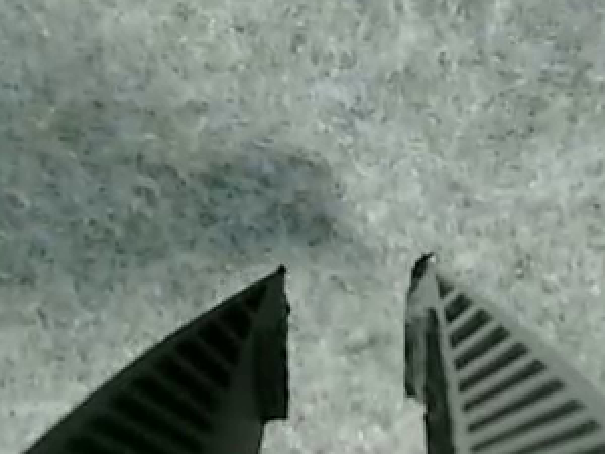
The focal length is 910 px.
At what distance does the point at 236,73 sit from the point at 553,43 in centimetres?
4.7

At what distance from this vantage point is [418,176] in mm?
138

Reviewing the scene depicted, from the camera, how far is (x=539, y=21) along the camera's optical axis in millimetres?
130

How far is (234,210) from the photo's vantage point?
143mm

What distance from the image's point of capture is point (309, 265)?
0.144 meters

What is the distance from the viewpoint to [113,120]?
0.141 metres

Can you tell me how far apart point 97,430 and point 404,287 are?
6.0cm

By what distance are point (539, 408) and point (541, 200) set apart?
0.158ft

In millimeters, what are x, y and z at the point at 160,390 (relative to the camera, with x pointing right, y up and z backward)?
(-16, -19, -106)

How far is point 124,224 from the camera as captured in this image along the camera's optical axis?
0.145 metres

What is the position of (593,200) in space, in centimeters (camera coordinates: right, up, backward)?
(4.4, 0.4, -13.6)

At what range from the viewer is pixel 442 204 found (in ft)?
0.456

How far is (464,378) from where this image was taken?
0.103 metres

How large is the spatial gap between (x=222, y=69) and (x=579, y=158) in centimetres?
5.5

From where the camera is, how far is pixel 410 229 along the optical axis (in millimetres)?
141

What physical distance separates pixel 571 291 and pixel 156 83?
71 millimetres

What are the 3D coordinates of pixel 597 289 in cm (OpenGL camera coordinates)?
(4.6, -1.0, -14.0)
